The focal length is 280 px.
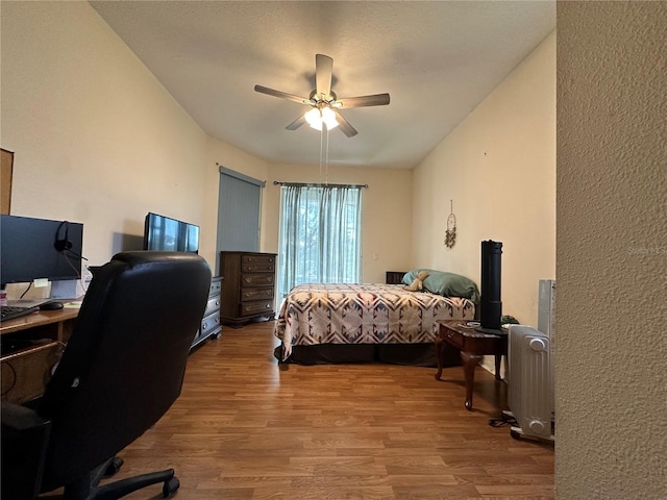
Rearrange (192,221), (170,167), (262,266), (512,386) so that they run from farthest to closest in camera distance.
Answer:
(262,266) → (192,221) → (170,167) → (512,386)

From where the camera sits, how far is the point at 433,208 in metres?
4.23

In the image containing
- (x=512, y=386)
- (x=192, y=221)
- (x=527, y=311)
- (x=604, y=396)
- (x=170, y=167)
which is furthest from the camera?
(x=192, y=221)

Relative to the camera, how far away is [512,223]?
2.41 meters

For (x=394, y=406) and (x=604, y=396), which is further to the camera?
(x=394, y=406)

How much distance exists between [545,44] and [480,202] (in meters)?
1.33

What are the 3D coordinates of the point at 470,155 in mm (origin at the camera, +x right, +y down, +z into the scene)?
(1532, -1054, 3158)

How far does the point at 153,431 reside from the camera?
1.63m

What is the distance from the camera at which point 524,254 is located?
2238 mm

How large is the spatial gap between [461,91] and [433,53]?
677 mm

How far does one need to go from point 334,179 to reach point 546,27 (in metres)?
3.44

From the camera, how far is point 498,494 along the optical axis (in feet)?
4.13

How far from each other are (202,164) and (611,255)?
4.31 m

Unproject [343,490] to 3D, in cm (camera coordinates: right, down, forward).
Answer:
(4, 107, 126)

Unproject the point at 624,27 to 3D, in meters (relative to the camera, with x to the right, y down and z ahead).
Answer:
(0.46, -0.35, 0.45)

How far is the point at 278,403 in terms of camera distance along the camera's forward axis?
196cm

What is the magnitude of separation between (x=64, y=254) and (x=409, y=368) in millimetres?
2717

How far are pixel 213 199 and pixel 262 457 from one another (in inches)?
138

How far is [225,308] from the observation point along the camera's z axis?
13.5 ft

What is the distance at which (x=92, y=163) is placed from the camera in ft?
6.66

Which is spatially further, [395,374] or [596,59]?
[395,374]

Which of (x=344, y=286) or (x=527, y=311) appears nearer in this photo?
(x=527, y=311)

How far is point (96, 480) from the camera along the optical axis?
3.73ft
